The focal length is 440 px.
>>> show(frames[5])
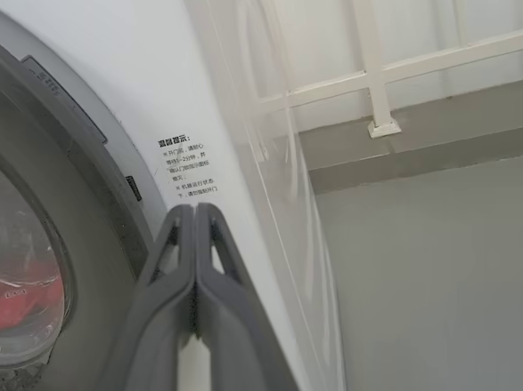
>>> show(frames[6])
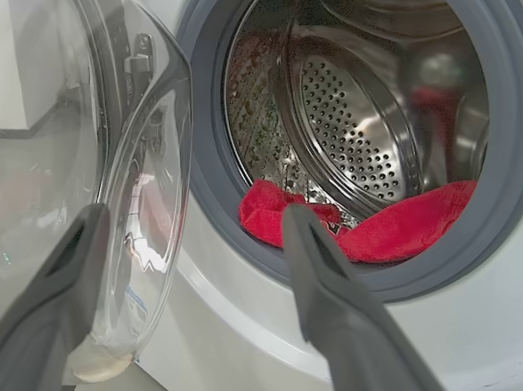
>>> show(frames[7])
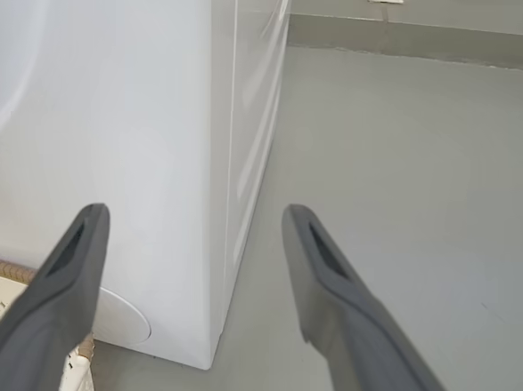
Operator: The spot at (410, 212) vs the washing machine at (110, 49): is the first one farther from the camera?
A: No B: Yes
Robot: B
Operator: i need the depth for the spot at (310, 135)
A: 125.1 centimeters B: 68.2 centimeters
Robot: B
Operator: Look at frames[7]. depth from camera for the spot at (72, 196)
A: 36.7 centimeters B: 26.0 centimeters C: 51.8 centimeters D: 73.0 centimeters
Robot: B
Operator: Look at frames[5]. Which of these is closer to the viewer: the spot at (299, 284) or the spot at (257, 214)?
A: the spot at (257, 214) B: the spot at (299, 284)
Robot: A
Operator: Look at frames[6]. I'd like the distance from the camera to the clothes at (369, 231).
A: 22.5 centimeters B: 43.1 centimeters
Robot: B
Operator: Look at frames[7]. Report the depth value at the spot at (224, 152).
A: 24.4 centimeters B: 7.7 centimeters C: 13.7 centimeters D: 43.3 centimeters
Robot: A
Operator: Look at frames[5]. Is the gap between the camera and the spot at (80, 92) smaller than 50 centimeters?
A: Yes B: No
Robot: A
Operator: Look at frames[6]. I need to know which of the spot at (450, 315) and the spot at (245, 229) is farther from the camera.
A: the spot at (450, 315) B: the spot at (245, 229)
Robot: B
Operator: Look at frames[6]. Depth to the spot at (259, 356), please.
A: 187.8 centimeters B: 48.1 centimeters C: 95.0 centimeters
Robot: B
